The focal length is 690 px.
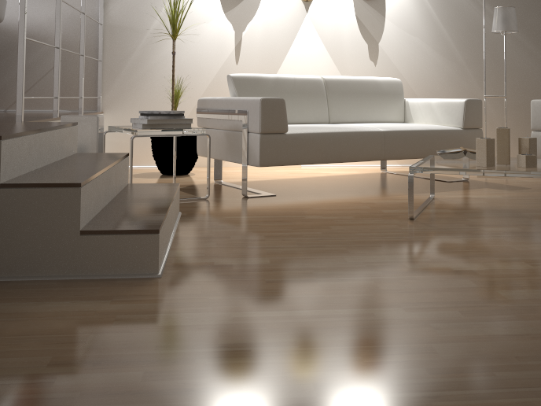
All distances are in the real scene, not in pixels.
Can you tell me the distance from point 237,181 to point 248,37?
1471 mm

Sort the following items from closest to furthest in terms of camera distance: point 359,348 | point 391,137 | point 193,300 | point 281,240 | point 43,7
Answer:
1. point 359,348
2. point 193,300
3. point 281,240
4. point 391,137
5. point 43,7

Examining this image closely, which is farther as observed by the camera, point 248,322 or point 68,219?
point 68,219

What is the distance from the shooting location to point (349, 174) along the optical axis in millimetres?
5290

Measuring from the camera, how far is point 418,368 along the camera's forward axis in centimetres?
158

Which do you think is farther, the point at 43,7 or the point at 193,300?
the point at 43,7

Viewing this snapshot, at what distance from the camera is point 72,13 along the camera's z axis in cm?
552

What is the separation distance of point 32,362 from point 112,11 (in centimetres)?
442

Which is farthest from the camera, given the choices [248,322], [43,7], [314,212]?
[43,7]

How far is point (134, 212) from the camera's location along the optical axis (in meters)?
2.63

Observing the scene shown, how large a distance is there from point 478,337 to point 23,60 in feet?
8.36

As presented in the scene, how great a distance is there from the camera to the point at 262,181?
484 centimetres

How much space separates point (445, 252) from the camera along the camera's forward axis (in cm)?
267

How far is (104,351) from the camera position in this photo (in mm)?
1689

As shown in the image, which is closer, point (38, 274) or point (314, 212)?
point (38, 274)

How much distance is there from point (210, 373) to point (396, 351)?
1.42 ft

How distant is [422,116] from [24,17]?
9.43ft

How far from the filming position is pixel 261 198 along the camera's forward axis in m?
4.03

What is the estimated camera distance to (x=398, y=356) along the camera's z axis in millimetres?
1649

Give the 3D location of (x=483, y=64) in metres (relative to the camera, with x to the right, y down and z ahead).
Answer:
(1.85, -1.18, 5.84)

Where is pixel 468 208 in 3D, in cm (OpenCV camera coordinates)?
(105, 3, 371)

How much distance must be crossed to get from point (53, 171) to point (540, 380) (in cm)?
182

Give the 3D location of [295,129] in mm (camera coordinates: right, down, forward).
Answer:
(147, -434, 4104)
